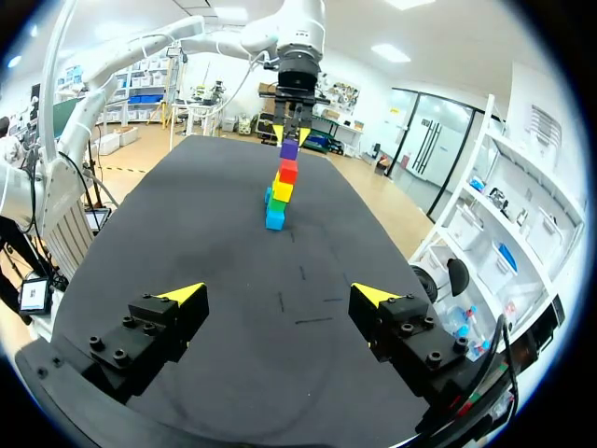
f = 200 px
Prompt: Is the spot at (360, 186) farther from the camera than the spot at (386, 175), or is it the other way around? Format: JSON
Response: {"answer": "spot at (386, 175)"}

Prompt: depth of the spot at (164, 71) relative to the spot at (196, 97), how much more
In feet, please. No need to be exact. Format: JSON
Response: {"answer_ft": 3}

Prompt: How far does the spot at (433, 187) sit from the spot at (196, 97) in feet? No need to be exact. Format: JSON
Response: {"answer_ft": 13}

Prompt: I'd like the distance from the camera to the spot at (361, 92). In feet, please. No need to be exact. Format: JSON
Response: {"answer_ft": 12}

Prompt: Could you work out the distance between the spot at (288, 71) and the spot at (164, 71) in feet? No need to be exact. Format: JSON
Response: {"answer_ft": 16}

